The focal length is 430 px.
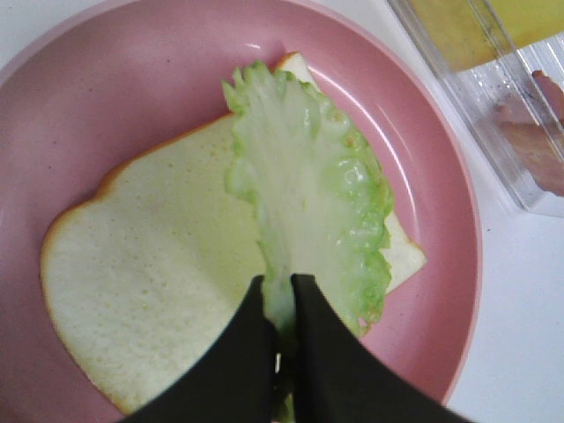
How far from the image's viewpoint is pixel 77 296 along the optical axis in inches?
5.70

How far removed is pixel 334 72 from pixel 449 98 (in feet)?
0.243

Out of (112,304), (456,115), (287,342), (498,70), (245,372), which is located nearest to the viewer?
(245,372)

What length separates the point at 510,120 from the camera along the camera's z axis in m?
0.207

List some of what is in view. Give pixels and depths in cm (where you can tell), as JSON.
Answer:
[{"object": "bread", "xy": [151, 265], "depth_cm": 15.1}, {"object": "lettuce", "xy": [308, 185]}]

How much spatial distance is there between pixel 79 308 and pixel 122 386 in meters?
0.030

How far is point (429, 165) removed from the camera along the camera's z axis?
0.203 meters

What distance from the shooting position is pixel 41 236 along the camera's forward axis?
16.3 centimetres

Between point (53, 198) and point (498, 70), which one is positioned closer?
point (53, 198)

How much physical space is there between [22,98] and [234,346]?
0.120 meters

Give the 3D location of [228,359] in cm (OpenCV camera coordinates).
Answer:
(-0.9, 3.0, 7.7)

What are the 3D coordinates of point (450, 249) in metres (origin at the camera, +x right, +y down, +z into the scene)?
(0.079, 0.027, 0.204)

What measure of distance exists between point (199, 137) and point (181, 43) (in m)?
0.045

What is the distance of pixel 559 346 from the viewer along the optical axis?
0.828 ft

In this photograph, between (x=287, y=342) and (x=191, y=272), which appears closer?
(x=287, y=342)

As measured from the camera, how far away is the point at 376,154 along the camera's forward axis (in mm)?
206

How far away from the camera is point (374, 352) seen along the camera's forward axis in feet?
0.668

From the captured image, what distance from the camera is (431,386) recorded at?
0.192 m
